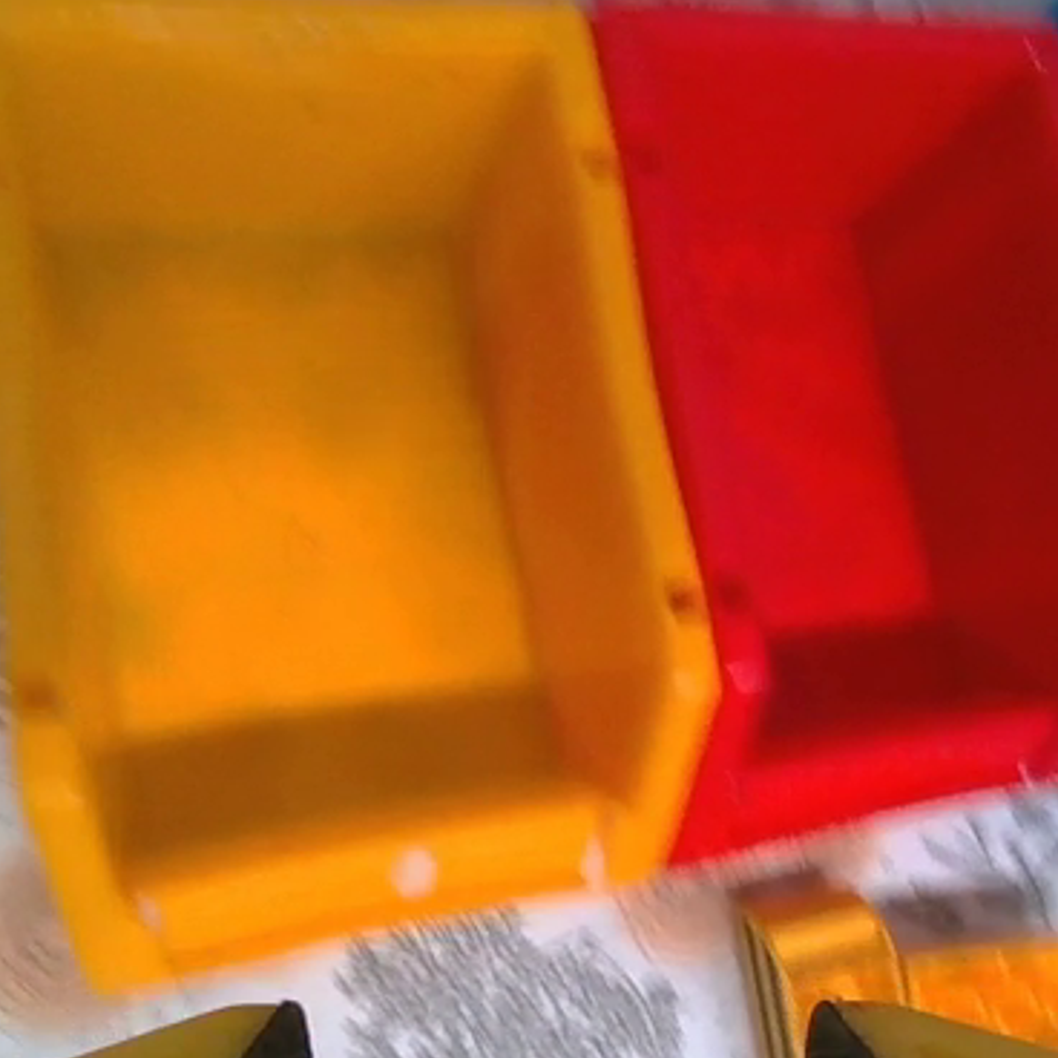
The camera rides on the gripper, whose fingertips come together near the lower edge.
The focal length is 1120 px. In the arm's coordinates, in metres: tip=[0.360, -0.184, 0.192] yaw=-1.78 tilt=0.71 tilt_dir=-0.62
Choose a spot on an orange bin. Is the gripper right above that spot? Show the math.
Orange bin: pixel (300, 27)
Spot straight below the gripper: (333, 944)
Gap right in the picture: about -0.016 m
Gap up in the picture: about 0.167 m
Picture right, in the arm's axes = (cos(yaw), sin(yaw)) = (cos(-1.78), sin(-1.78)) = (-0.208, -0.978)
Picture up, in the arm's axes = (-sin(yaw), cos(yaw)) = (0.978, -0.208)
Move = gap right * picture right + gap up * picture up = -0.016 * (-0.208, -0.978) + 0.167 * (0.978, -0.208) = (0.167, -0.019) m
Target = tip + move = (0.360, -0.184) + (0.167, -0.019) = (0.527, -0.203) m
Length of the move = sqrt(0.167^2 + (-0.019)^2) = 0.168 m
Lined up (within 0.02 m)? 0.168 >= 0.02, so no
